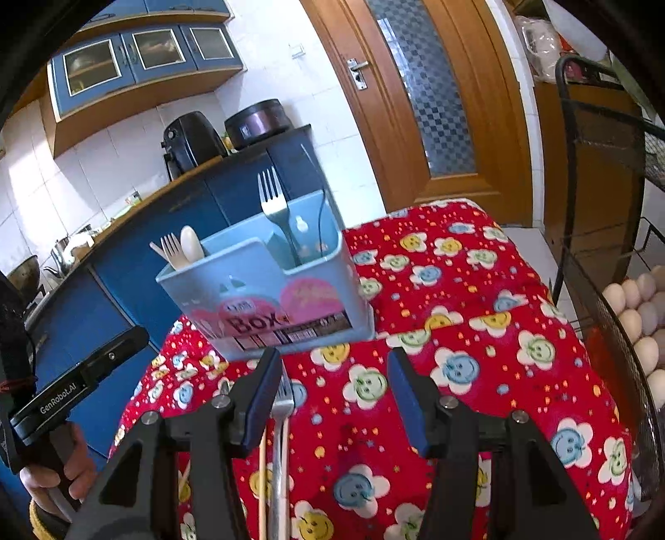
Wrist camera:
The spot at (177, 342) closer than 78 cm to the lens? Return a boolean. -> True
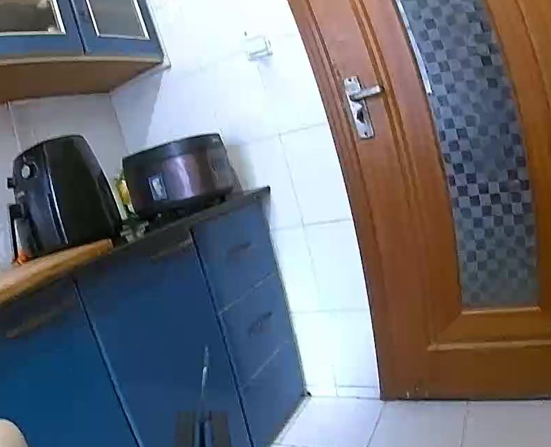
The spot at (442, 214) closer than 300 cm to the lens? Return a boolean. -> True
